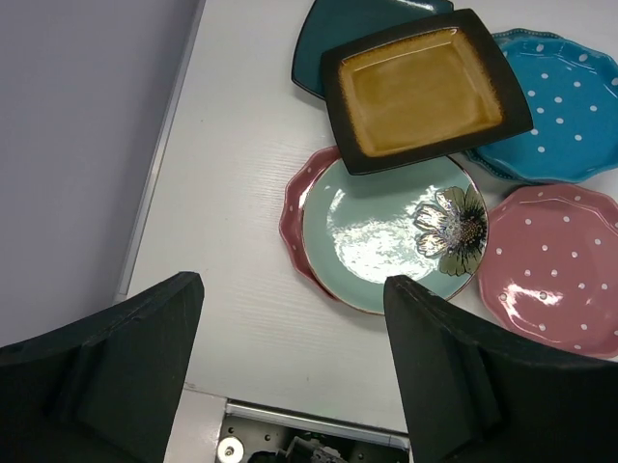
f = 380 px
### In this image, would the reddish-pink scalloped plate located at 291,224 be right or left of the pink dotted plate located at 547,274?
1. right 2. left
2

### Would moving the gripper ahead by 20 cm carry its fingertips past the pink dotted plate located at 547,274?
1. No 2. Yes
2

